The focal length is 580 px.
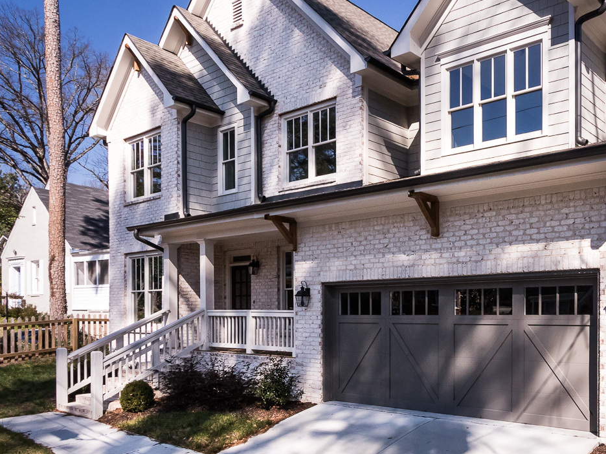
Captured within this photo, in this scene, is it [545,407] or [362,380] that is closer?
[545,407]

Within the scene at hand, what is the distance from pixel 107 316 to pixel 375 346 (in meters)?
16.7

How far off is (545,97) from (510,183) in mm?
1791

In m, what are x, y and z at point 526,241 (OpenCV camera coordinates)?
(3.33, 0.22, 8.42)

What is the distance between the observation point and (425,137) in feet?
34.4

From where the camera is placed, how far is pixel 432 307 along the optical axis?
9.92m

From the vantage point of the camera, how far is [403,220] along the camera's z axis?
10.2m

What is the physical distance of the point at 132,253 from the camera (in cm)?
1689

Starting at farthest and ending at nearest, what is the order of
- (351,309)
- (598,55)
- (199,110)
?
(199,110) → (351,309) → (598,55)

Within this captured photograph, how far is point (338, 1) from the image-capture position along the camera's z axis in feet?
52.8

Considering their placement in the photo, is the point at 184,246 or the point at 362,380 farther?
the point at 184,246

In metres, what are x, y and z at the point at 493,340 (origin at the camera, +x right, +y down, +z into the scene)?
(2.98, 1.78, 8.95)

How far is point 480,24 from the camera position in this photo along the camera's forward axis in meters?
9.91

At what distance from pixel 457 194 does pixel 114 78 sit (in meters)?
11.8

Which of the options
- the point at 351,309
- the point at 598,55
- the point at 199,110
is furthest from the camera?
the point at 199,110

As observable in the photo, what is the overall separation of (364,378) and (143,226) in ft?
23.7

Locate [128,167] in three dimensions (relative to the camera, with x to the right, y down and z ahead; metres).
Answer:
(-4.95, -1.73, 17.48)

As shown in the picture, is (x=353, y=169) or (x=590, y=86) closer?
(x=590, y=86)

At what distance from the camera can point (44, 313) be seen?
93.1 feet

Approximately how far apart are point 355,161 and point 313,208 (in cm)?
184

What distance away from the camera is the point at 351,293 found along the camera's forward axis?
11295 millimetres

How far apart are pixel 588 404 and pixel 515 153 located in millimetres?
3959

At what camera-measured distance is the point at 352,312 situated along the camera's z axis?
37.0 feet
